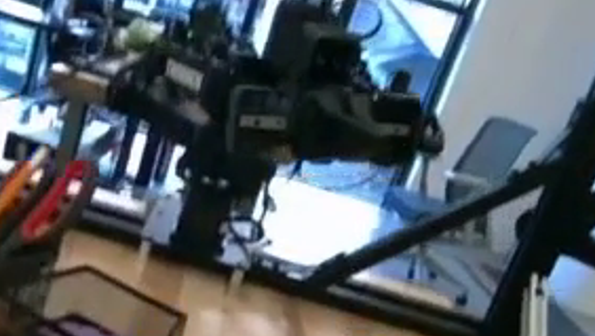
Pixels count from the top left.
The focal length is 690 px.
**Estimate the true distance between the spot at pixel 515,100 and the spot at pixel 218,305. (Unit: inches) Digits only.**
148.6

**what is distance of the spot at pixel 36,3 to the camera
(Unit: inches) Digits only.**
138.4

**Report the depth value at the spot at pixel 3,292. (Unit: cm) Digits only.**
38.5

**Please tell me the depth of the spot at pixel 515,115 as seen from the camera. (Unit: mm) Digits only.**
4181

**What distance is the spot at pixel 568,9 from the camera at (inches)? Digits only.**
161.0

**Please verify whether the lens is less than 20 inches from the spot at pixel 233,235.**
no

